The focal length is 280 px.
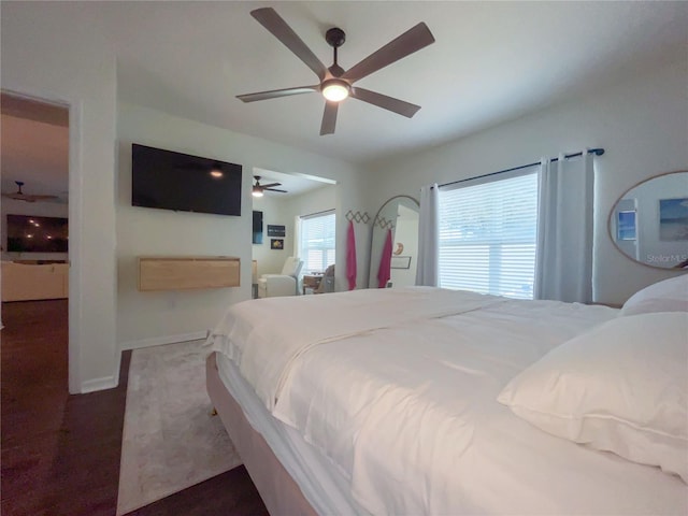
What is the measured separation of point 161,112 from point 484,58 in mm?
3156

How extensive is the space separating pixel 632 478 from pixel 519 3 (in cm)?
228

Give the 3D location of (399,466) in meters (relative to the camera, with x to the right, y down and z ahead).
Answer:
(0.11, 0.41, 0.55)

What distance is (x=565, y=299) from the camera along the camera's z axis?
2.49 metres

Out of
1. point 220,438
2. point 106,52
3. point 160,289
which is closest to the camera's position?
point 220,438

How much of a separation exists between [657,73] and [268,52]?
3.01 meters

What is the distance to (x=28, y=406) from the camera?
180cm

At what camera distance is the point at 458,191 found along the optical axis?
3477 millimetres

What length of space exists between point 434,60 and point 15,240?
8.74 meters

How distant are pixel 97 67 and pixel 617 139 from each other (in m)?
4.16

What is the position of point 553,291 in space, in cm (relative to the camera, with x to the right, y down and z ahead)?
(192, 31, 255)

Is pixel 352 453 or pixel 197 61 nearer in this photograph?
pixel 352 453

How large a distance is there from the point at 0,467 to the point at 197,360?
1.37 m

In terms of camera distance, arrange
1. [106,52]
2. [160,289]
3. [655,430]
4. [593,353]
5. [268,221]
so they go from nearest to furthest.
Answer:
[655,430], [593,353], [106,52], [160,289], [268,221]

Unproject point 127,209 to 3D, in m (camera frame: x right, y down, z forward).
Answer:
(-2.26, -0.51, 2.90)

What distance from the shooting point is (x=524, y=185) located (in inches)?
114

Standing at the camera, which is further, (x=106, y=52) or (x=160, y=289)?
(x=160, y=289)

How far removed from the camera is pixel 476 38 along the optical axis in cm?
190

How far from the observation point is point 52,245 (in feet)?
20.8

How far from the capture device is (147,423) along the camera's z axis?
167cm

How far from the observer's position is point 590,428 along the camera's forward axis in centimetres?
49

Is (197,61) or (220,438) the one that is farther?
(197,61)

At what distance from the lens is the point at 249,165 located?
358cm
